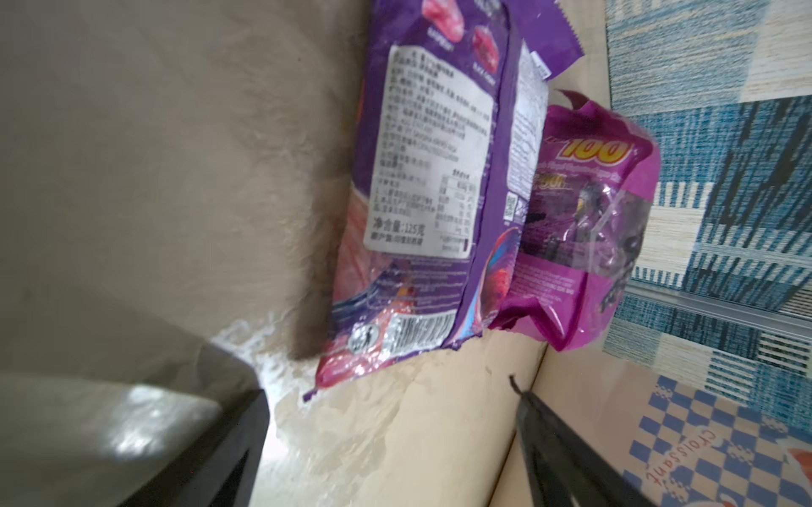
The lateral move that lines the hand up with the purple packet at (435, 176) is 16 millimetres right.
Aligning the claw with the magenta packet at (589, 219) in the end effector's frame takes 120 millimetres right and 25 millimetres up.
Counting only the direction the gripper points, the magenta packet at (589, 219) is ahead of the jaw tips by 93 millimetres.
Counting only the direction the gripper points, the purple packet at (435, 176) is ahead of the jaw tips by 29 millimetres.
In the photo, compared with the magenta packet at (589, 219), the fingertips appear lower.
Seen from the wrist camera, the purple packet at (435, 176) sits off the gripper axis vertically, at 65 millimetres up.
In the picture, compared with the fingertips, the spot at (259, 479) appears lower.
